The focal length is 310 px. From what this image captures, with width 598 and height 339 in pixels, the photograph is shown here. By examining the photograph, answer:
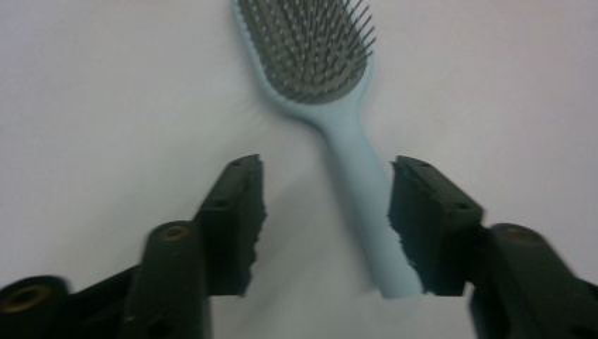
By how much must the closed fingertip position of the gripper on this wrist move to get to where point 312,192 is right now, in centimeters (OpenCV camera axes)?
(-0.2, 1.2, 7.6)

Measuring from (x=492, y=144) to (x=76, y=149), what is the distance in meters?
0.265

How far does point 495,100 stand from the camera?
19.3cm

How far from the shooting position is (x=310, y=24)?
17.2cm

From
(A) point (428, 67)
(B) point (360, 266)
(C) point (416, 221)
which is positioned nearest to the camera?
(C) point (416, 221)

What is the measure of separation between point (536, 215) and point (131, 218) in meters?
0.245

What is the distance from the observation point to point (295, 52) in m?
0.171

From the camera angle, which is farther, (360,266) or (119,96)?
(119,96)

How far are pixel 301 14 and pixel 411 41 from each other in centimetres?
7.9

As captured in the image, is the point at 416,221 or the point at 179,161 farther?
the point at 179,161

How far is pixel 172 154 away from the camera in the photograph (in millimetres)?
195

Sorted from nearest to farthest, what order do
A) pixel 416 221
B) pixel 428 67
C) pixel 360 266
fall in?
pixel 416 221 → pixel 360 266 → pixel 428 67

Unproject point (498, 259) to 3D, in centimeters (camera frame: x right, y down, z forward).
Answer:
(4.1, 1.8, 6.2)

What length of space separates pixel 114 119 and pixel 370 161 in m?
0.167

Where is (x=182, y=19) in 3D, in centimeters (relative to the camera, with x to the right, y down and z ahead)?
(-8.1, -10.5, 21.3)

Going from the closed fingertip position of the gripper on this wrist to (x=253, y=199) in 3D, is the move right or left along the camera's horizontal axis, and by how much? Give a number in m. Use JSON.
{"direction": "left", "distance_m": 0.024}

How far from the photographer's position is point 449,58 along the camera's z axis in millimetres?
199

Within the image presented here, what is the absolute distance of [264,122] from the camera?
19.7cm

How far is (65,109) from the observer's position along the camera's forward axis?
204mm

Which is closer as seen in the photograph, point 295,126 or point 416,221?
point 416,221

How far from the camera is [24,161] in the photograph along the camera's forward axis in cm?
19.8

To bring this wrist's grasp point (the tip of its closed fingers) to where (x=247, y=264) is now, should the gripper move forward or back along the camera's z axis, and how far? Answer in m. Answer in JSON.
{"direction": "back", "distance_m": 0.027}

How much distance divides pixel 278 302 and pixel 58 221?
0.481 ft

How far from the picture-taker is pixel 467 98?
19.4 cm

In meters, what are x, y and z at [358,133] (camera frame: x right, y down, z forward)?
(0.035, -0.021, 0.180)

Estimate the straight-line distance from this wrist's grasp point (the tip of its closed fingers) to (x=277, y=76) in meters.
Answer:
0.084

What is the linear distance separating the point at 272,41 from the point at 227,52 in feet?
0.162
